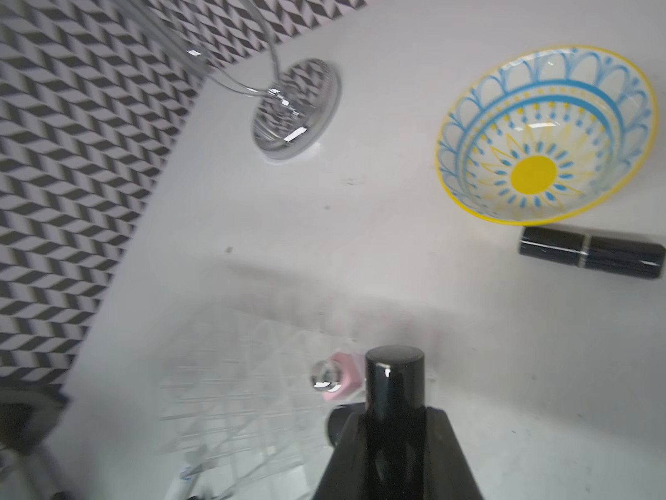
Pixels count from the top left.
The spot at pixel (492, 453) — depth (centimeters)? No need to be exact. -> 15cm
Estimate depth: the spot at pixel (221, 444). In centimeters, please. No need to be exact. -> 29cm
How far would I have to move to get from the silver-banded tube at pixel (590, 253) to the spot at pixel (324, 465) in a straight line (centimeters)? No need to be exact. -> 23cm
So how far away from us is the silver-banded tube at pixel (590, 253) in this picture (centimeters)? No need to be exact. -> 14cm
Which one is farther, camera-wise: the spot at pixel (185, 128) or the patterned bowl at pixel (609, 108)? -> the spot at pixel (185, 128)
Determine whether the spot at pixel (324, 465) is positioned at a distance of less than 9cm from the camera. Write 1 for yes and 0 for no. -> 0
